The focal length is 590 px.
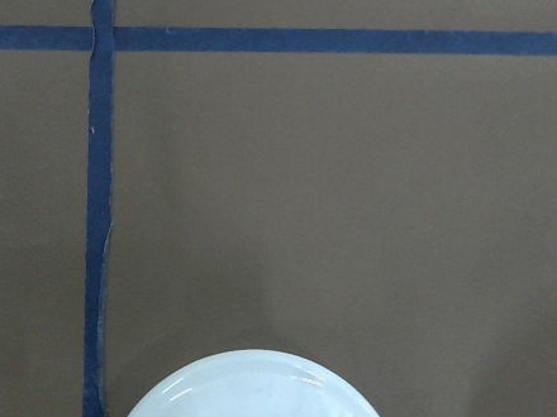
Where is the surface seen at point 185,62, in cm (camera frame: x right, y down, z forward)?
(-3.7, -5.8, 23.1)

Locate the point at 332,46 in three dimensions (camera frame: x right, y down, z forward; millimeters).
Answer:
(21, -65, 235)

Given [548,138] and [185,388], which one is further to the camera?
[548,138]

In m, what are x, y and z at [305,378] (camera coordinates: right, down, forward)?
(0.010, 0.062, 0.214)

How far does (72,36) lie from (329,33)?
3.99 inches

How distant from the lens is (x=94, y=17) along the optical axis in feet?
0.755

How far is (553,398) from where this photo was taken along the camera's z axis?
0.229 m

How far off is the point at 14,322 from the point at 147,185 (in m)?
0.073

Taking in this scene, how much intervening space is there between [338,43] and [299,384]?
13.3cm

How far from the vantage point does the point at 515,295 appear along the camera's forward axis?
232 mm

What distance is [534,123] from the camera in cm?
23.8

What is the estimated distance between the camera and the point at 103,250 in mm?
223

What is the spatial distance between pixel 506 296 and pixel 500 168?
0.050 meters

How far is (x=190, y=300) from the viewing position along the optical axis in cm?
22.3

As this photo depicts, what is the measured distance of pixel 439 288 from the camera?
9.05 inches

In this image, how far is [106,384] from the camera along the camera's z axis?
0.219 metres

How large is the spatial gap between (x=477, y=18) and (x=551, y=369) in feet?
0.464

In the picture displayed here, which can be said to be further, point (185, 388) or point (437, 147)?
point (437, 147)

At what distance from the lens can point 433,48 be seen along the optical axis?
0.238 m

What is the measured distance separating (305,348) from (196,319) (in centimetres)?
4.3
